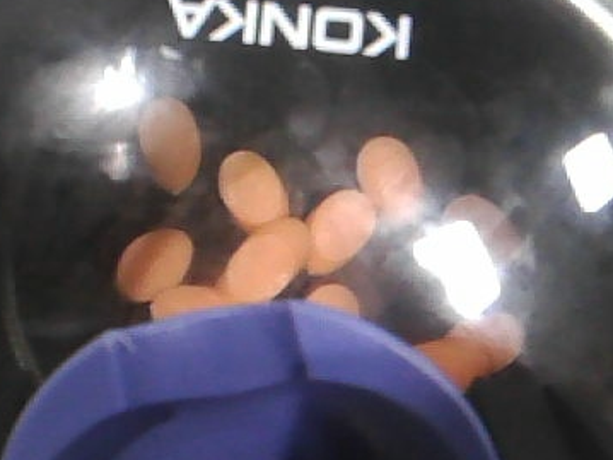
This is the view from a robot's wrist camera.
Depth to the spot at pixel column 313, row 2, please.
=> 13.2 cm.
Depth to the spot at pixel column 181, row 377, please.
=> 6.3 cm.
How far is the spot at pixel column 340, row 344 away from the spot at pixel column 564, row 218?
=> 8.4 cm.
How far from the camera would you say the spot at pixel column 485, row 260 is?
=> 13.9 cm.
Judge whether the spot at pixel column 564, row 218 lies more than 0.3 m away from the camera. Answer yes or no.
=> No.
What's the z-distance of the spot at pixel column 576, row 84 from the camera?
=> 13.5 cm.
